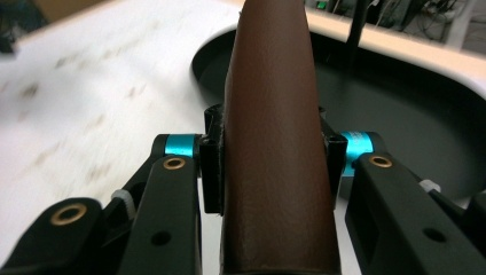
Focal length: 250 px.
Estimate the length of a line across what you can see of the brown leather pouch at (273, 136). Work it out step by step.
True span ≈ 3.2 cm
Edges: (224, 136), (321, 136)
Span in the image = 321 - 224 = 97 px
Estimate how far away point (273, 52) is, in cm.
9.1
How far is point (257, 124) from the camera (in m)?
0.079
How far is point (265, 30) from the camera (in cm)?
9.6
